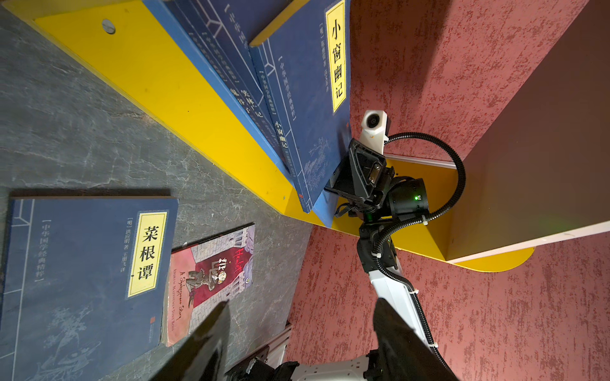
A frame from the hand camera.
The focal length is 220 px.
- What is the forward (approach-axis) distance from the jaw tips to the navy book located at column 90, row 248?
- 9.9 centimetres
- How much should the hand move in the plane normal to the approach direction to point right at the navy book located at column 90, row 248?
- 19.9 centimetres to the left / 4.9 centimetres down
